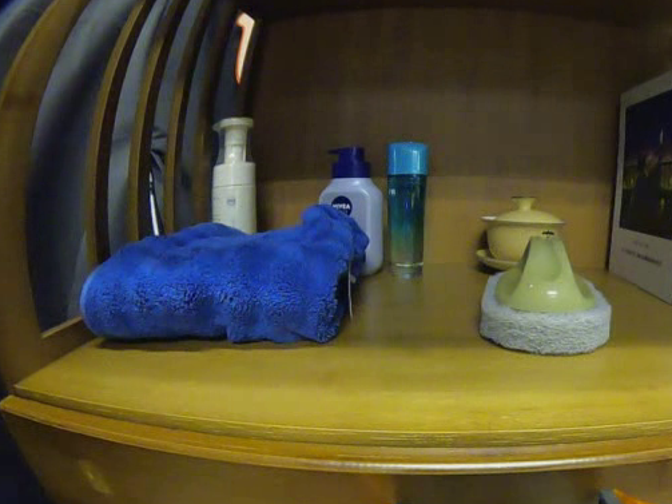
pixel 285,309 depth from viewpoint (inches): 9.0
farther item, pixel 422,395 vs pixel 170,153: pixel 170,153
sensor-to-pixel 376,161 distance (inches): 19.5
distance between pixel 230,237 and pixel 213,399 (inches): 7.5
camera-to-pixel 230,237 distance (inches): 13.7
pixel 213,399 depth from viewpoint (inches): 7.1
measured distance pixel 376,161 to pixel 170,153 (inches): 9.2
